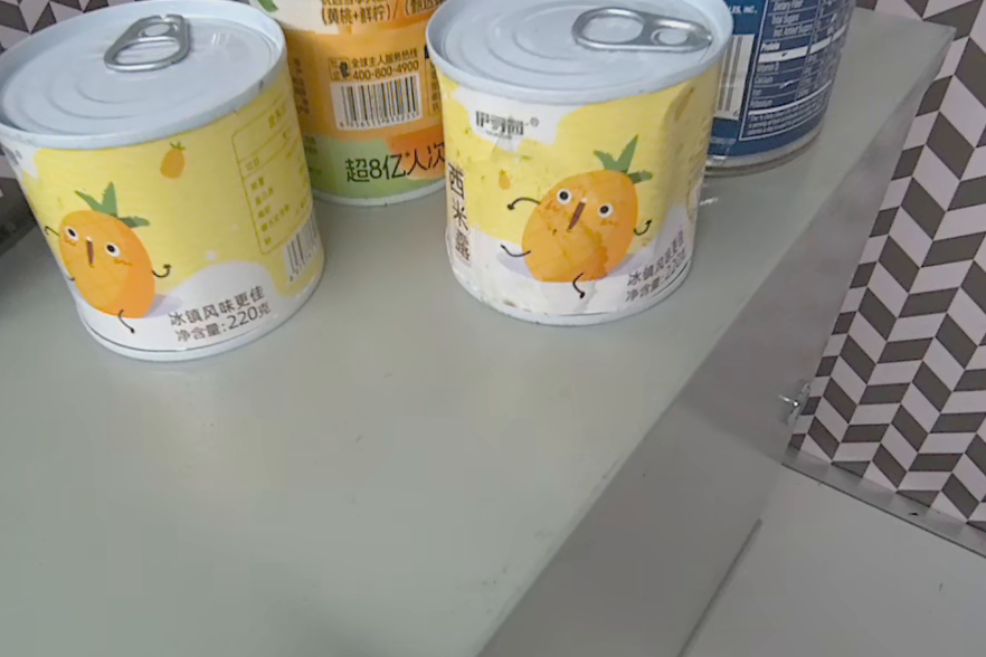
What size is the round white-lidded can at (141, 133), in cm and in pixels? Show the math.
Physical size ≈ 9.9 cm
Edges: (118, 6), (182, 359)
Size in the image = sqrt((182 - 118)^2 + (359 - 6)^2) = 359 px
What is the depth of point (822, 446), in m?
0.625
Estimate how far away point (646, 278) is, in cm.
20.0
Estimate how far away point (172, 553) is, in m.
0.166
